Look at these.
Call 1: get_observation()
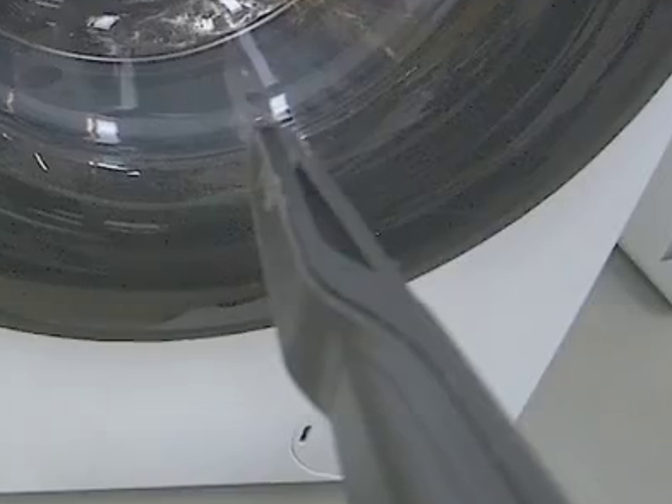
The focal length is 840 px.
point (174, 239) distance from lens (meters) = 0.43
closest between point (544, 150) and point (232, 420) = point (544, 150)
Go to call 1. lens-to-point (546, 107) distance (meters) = 0.44
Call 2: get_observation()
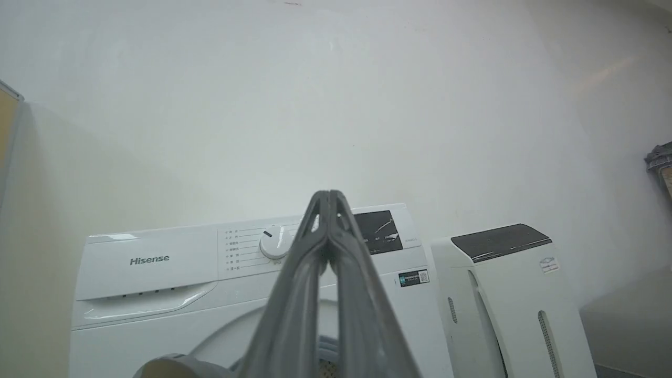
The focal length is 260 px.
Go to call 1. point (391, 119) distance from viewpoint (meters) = 0.44
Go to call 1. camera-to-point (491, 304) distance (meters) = 0.59
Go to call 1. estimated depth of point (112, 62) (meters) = 0.42
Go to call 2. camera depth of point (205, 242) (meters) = 0.45
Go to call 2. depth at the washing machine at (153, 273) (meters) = 0.41
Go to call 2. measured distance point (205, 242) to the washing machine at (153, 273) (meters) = 0.09
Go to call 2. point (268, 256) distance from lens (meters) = 0.47
